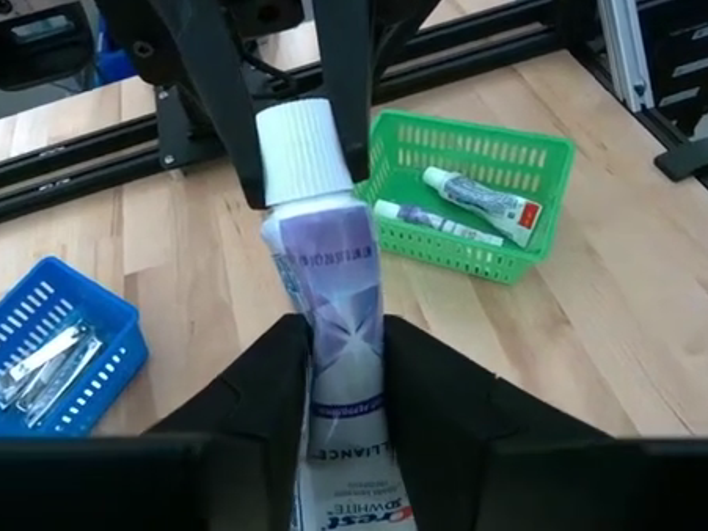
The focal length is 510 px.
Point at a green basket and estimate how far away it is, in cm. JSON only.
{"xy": [515, 161], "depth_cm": 39.9}
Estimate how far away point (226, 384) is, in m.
0.074
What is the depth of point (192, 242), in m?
0.457
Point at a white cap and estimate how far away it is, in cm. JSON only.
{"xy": [305, 170], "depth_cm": 9.0}
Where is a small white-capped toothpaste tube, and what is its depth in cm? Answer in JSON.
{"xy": [510, 211], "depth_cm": 38.0}
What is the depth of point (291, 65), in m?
0.572
